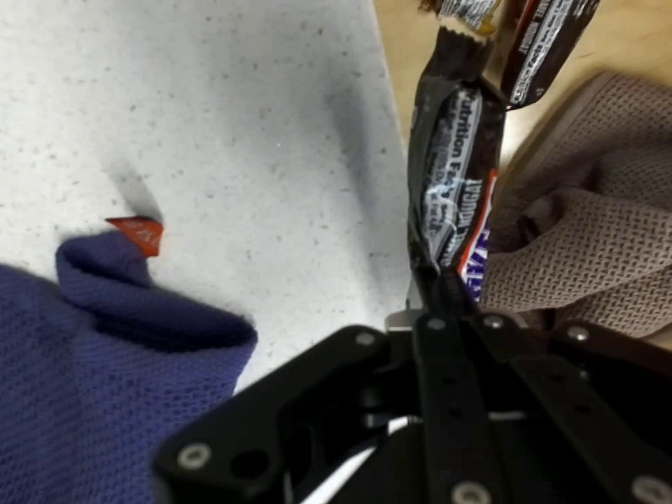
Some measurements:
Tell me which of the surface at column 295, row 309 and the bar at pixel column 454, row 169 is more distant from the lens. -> surface at column 295, row 309
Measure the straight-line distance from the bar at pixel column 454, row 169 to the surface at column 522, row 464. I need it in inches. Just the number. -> 3.5
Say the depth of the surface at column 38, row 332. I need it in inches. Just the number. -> 9.6
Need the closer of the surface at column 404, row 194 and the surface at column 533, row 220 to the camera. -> surface at column 404, row 194
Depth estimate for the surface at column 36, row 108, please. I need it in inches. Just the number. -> 8.2
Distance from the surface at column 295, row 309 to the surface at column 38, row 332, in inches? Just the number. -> 4.8
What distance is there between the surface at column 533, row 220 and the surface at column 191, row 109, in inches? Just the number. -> 9.4
